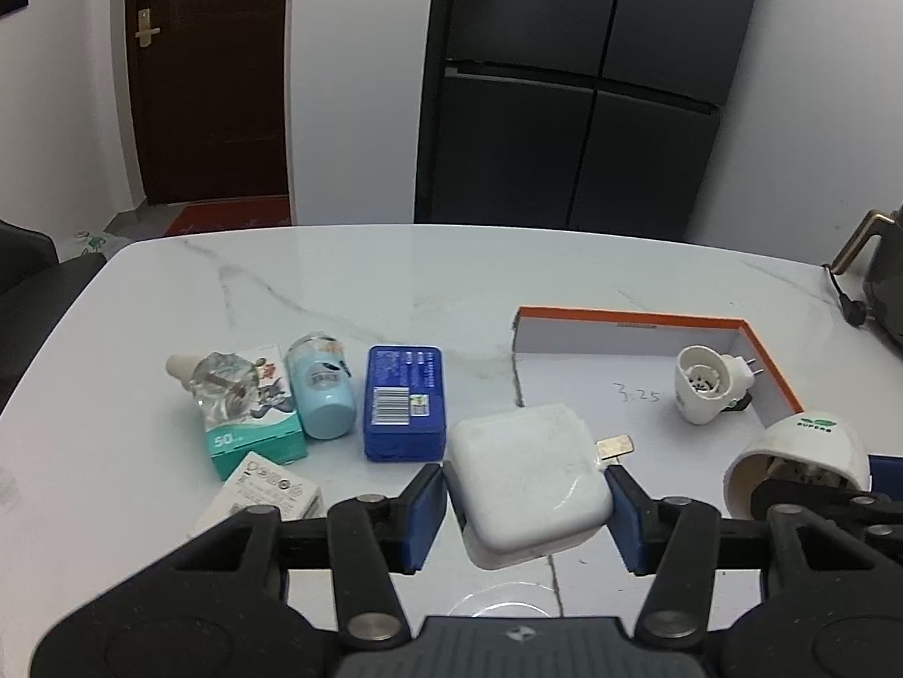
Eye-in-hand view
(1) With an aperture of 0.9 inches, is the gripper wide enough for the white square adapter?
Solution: no
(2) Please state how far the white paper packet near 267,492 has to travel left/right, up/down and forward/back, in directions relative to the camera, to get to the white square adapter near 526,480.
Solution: right 6.3 inches, up 2.0 inches, back 5.9 inches
